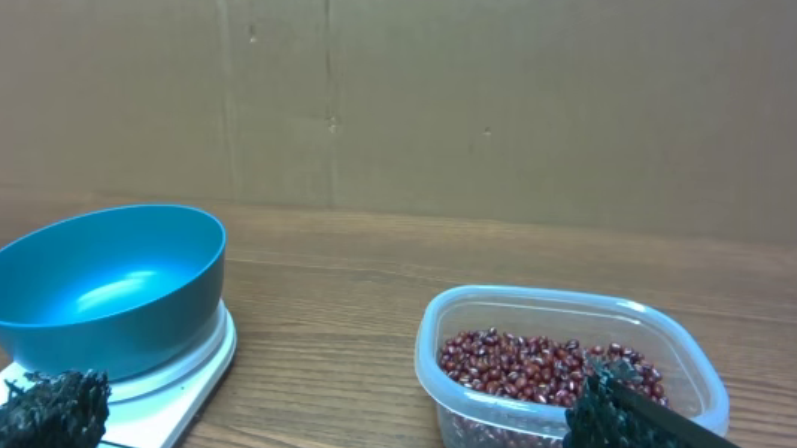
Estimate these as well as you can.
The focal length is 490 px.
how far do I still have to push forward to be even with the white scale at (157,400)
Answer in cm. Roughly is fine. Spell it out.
seventeen centimetres
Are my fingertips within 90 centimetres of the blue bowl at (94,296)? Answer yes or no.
yes
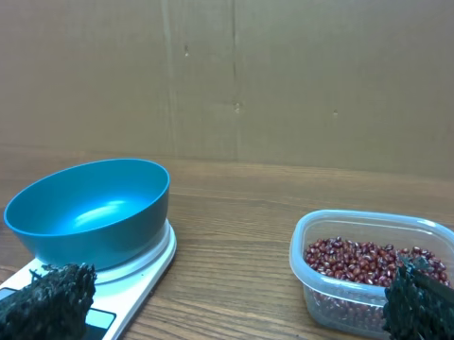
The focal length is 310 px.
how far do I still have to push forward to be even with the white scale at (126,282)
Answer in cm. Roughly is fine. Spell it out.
seventeen centimetres
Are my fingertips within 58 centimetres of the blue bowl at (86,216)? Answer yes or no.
yes
